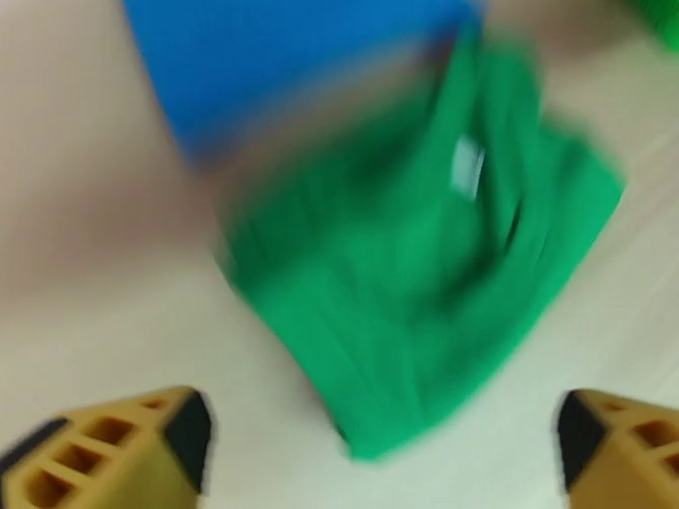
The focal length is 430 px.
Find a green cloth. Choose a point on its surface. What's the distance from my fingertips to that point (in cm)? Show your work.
Where the fingertips would meet: pixel (389, 417), depth ≈ 9.0 cm
Green cloth: pixel (405, 258), depth ≈ 23.0 cm
Forward = object depth − fingertip depth = 23.0 − 9.0 = 14.0 cm
Right of the fingertips ≈ 1.2 cm
Down from the fingertips ≈ -2.1 cm
Distance = √(forward² + right² + down²) = √(14.0² + 1.2² + (-2.1)²) = 14.2 cm
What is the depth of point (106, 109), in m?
0.231
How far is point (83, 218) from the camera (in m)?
0.215
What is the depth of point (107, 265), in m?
0.214
